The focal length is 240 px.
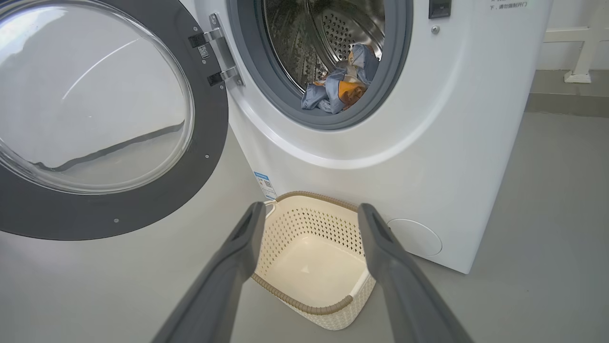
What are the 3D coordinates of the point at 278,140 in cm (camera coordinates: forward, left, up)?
(52.2, 5.9, 6.7)

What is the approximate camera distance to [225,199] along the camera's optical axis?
2.700 feet

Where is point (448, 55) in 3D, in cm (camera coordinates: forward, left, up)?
(24.6, -15.7, 12.5)

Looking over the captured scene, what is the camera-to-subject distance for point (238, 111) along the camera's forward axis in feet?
1.79

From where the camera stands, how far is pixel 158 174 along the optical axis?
1.479 ft

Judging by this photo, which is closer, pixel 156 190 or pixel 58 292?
pixel 156 190

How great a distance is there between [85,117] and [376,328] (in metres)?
0.60

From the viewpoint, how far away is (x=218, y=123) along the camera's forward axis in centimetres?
49.5

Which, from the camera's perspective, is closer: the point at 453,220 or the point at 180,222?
the point at 453,220

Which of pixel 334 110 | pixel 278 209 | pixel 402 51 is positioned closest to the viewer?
pixel 402 51

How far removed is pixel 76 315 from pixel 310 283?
61.9 centimetres

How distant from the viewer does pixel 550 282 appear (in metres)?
0.37

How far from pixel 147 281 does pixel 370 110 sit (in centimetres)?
69.1

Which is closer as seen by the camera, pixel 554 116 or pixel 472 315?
pixel 472 315

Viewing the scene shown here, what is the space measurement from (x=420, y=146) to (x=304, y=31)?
0.45 m

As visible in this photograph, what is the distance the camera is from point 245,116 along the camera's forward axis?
21.22 inches

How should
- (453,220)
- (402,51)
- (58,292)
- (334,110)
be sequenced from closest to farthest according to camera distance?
(402,51)
(453,220)
(334,110)
(58,292)

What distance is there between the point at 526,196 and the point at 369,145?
433mm

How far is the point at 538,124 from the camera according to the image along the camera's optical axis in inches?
27.15

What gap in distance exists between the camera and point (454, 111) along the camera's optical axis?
263mm

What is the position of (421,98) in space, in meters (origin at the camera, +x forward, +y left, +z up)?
(0.290, -0.148, 0.090)

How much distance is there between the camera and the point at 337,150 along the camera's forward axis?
439 mm

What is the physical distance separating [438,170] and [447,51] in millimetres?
150
